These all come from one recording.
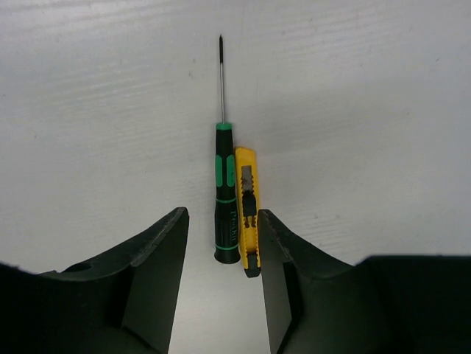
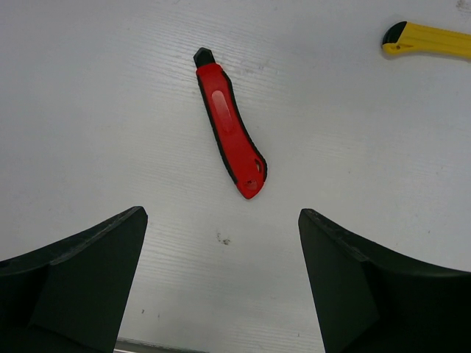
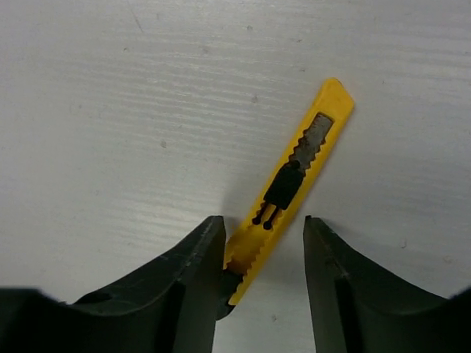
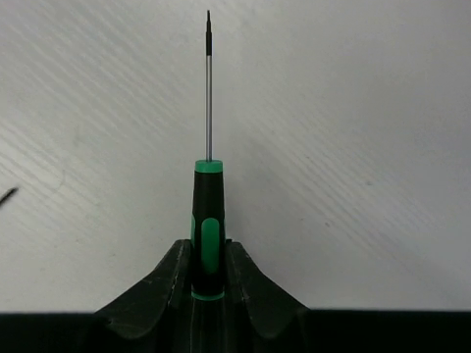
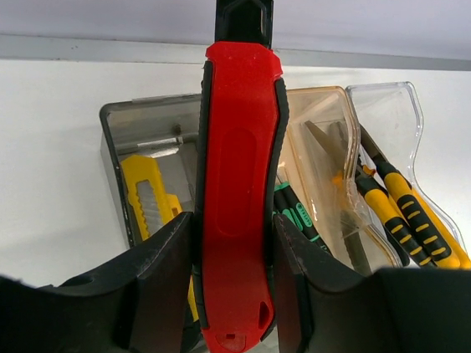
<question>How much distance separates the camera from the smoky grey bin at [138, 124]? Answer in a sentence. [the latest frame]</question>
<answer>The camera is 18.6 centimetres from the smoky grey bin at [138, 124].</answer>
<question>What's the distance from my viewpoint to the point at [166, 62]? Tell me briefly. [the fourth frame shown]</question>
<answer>Somewhere near 15.9 centimetres.</answer>
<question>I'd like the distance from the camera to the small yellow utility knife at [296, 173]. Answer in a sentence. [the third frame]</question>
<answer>That's 14.1 centimetres.</answer>
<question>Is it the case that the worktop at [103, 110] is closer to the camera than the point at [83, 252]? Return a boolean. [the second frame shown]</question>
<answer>false</answer>
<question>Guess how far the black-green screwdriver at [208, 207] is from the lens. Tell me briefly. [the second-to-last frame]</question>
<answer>About 12.9 centimetres from the camera.</answer>
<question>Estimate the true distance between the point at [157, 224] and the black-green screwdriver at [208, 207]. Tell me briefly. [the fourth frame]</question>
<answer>About 5.3 centimetres.</answer>
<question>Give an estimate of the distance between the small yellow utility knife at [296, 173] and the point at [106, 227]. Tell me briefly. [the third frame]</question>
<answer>Best guess: 8.3 centimetres.</answer>
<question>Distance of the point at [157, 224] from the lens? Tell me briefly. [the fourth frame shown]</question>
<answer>17.4 centimetres, roughly.</answer>
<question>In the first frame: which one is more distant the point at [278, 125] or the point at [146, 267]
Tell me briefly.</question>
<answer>Looks like the point at [278, 125].</answer>
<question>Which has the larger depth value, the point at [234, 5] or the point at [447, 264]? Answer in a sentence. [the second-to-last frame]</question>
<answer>The point at [447, 264] is the more distant one.</answer>
